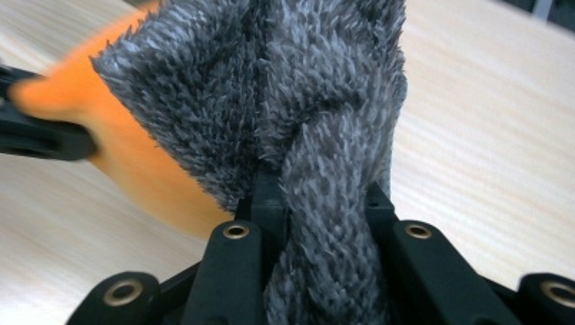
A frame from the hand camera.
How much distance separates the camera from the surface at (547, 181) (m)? 0.269m.
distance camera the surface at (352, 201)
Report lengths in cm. 7.6cm.
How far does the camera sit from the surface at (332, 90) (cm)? 7.9cm.
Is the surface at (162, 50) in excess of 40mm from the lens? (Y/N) Y.
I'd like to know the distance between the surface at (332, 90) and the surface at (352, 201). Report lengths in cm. 2.8cm.
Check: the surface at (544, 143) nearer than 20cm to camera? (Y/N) N.
